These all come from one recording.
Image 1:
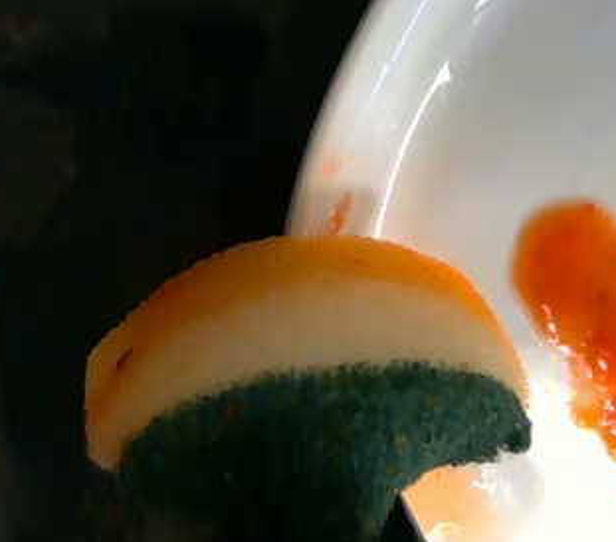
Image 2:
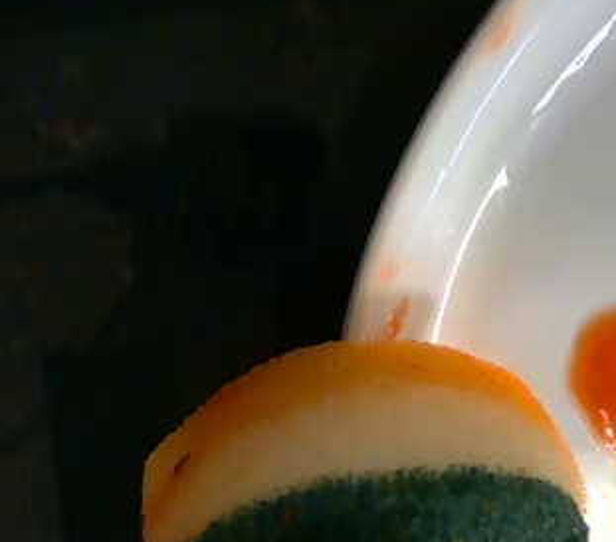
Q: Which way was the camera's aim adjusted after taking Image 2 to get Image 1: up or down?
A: Down
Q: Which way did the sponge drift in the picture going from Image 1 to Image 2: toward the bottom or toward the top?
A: Toward the bottom
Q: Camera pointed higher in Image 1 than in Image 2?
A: No
